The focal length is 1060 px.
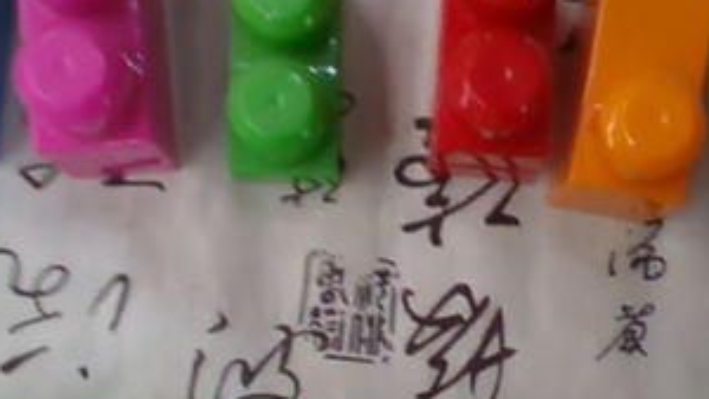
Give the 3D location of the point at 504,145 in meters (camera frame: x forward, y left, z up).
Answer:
(0.279, -0.039, 0.014)

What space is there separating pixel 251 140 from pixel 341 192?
4.3 cm

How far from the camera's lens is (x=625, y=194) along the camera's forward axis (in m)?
0.28

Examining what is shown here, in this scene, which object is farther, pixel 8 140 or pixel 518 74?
pixel 8 140

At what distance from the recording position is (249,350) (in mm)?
307

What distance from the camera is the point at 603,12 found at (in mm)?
284

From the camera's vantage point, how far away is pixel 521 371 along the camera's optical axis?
306 mm

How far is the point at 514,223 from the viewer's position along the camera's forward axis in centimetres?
31.3

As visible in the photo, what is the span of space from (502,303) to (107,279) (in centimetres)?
11.4

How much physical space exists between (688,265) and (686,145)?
0.06 m

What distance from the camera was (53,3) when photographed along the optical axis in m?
0.27

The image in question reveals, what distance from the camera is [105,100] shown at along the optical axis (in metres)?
0.26

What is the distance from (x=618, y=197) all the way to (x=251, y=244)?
10.6 cm

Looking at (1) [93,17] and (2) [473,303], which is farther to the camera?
(2) [473,303]

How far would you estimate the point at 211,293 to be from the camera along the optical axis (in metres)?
0.31

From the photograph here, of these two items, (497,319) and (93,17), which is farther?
(497,319)

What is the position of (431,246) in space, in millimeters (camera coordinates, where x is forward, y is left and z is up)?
(312, -23, -14)

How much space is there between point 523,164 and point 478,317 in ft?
0.16

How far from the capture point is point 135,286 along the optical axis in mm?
311

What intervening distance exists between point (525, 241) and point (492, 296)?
1.9 centimetres

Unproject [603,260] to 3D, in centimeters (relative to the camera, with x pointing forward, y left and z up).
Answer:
(31.1, -7.4, -1.8)
